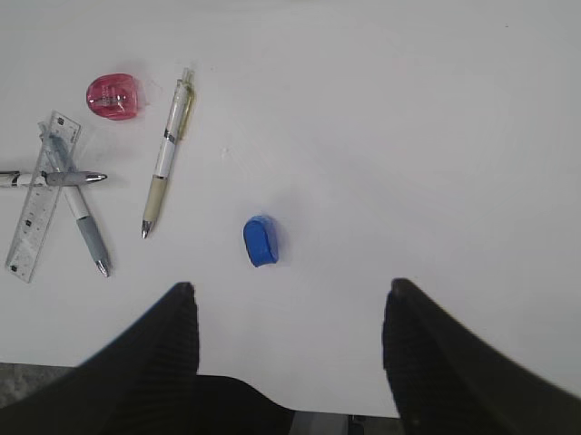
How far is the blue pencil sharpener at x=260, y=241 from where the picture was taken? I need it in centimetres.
33.9 cm

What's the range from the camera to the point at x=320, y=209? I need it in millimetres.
367 mm

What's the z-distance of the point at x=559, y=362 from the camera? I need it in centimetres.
33.9 cm

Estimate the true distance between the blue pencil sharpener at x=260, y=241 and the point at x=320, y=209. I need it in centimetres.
5.9 cm

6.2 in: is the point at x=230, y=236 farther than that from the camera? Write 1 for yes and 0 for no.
1

